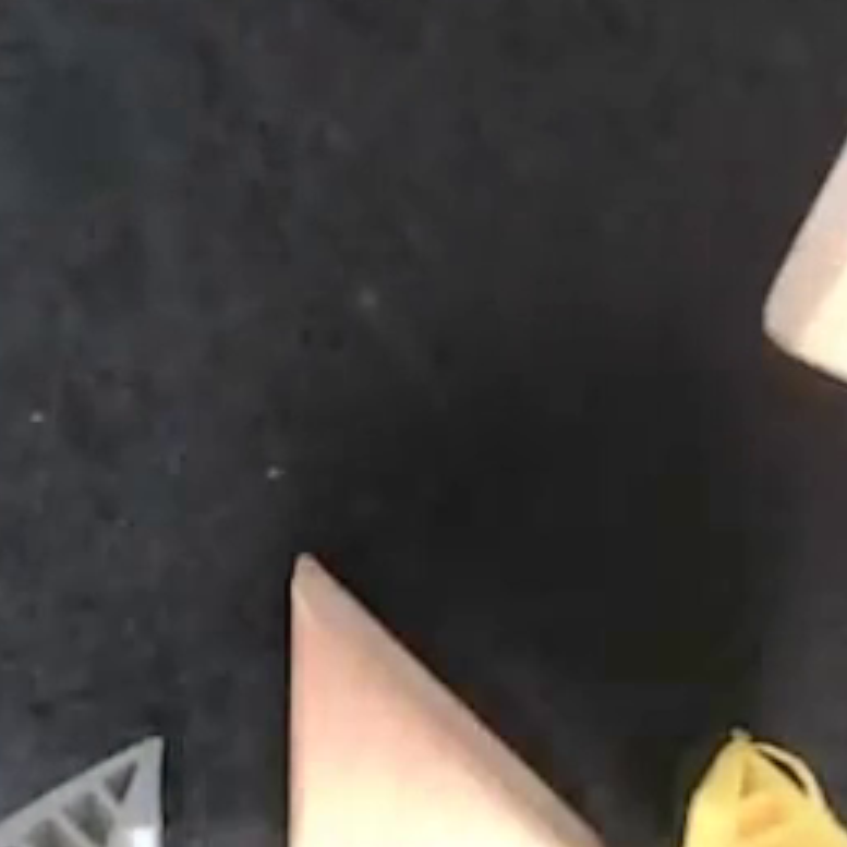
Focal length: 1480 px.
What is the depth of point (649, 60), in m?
0.095
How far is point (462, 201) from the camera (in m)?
0.100
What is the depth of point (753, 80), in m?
0.096
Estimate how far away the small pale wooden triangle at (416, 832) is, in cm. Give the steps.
Physical size ≈ 2.4 cm
Opposite edges: (291, 830), (592, 835)
Size in the image = √((592 - 291)² + (835 - 830)²) = 301 px
Depth = focal length × physical size / size in the image = 1480 × 2.4 / 301 = 11.8 cm
